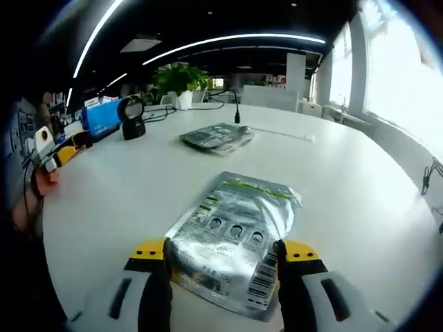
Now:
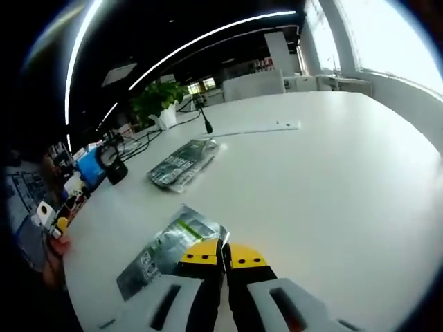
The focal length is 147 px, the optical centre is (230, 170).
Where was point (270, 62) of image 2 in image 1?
[282, 81]
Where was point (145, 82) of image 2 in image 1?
[160, 62]
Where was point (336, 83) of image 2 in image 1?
[341, 118]
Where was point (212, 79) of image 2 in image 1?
[222, 79]
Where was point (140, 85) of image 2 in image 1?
[154, 64]
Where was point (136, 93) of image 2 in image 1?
[148, 70]
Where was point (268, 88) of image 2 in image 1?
[282, 103]
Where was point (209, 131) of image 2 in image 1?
[237, 122]
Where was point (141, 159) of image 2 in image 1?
[158, 126]
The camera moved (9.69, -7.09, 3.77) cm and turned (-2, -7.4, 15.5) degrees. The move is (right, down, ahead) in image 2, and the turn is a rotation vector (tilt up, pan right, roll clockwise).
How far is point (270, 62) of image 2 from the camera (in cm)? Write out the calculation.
Same point in image 1: (282, 81)
Lens distortion: too large to triangulate
Estimated depth ≈ 413.6 cm
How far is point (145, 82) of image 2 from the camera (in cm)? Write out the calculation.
Same point in image 1: (160, 62)
Lens distortion: too large to triangulate
Estimated depth ≈ 418.0 cm
